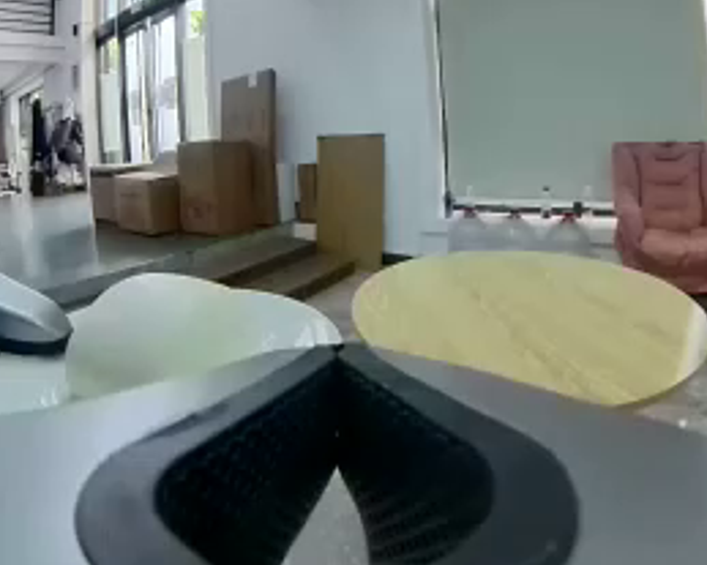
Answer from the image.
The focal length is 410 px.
Prompt: Is the spot at pixel (45, 195) located more distant from the camera compared to the spot at pixel (148, 42)?
[1] Yes [2] No
Response: 1

Prompt: For this image, determine the depth of the spot at pixel (17, 4).
[1] 478 cm [2] 227 cm
Response: 1

Prompt: As seen in the photo, which lies farther from the camera: the spot at pixel (656, 282) or the spot at pixel (667, 66)?
[1] the spot at pixel (667, 66) [2] the spot at pixel (656, 282)
Response: 1

